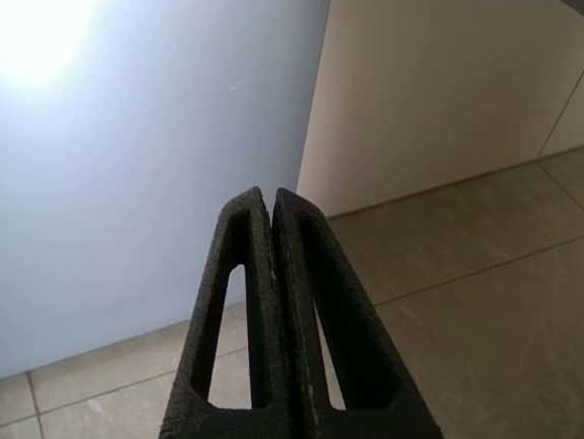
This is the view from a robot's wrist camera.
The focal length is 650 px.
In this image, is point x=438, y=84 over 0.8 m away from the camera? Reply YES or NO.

YES.

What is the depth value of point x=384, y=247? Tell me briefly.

Looks like 1.338 m.

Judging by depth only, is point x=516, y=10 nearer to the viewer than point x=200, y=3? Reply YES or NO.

NO.

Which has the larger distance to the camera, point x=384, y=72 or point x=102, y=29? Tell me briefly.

Point x=384, y=72 is deeper.

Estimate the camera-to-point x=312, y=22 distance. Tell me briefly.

Depth: 0.821 m.

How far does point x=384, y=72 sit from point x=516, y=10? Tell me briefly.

Estimated: 0.252 m.

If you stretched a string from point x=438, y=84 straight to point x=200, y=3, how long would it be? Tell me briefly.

The distance is about 0.569 m.

